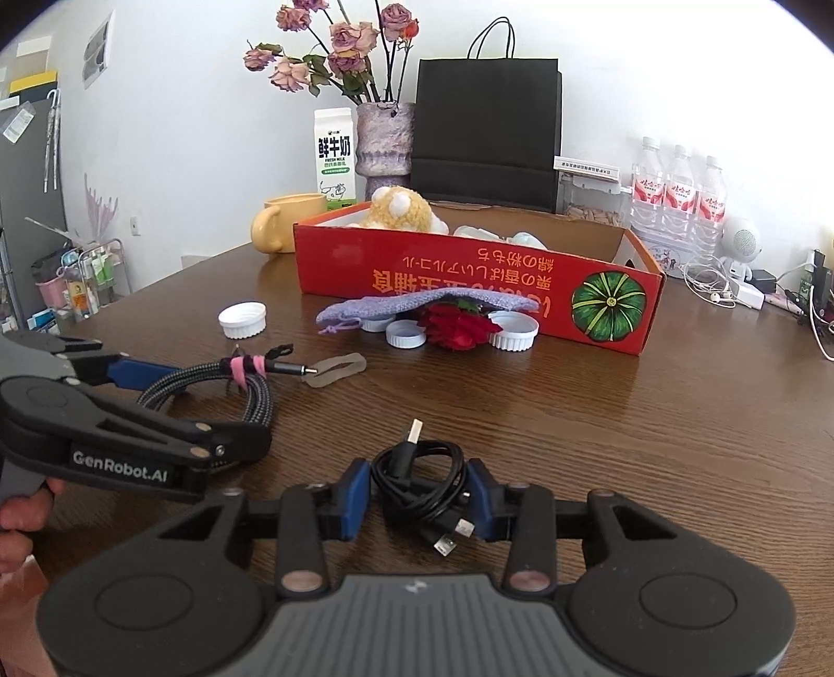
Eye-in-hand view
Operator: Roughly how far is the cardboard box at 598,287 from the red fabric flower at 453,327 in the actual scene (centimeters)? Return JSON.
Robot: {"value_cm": 11.9}
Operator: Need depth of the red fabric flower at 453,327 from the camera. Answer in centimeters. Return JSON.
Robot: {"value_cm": 25.7}
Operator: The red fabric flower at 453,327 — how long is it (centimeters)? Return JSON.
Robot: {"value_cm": 4.8}
